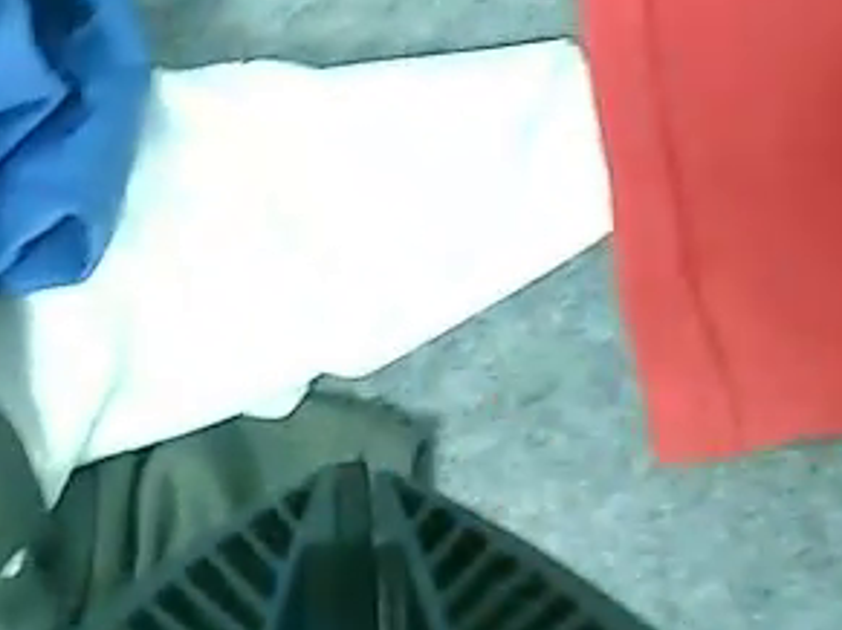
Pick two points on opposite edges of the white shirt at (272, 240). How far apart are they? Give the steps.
True size ≈ 7.6 cm
Edge pixels: (196, 71), (333, 374)
Size in the image = √((333 - 196)² + (374 - 71)²) = 333 px
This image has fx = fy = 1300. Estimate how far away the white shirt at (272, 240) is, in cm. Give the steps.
Depth = focal length × true size / size in the image = 1300 × 7.6 / 333 = 29.7 cm
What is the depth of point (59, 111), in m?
0.28
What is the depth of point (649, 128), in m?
0.29
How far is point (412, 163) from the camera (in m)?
0.29
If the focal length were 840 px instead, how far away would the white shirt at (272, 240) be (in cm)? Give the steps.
Depth = focal length × true size / size in the image = 840 × 7.6 / 333 = 19.2 cm
